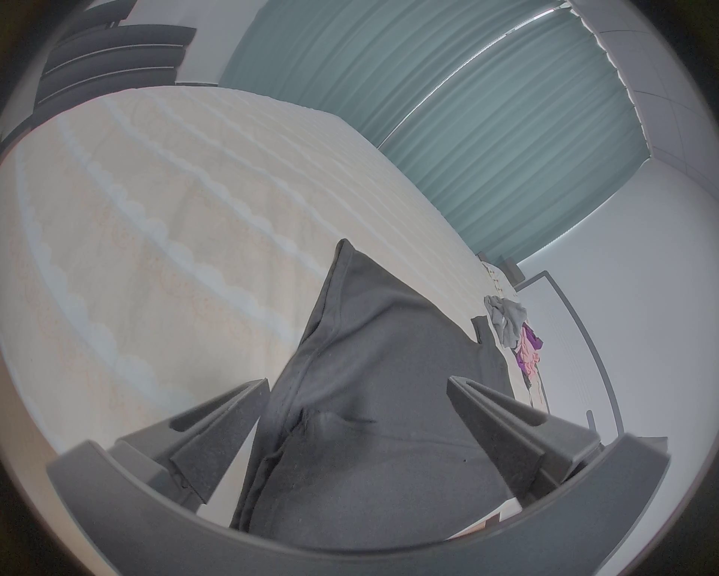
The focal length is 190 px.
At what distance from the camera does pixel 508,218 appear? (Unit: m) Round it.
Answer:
1.42 meters.
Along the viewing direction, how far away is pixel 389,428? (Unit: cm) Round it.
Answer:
16 centimeters.
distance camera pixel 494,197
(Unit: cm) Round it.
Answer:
133 centimeters.
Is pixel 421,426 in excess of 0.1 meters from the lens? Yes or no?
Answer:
Yes.
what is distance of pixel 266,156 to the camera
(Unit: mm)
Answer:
234 millimeters.
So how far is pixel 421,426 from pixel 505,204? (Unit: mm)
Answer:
1886 millimeters.
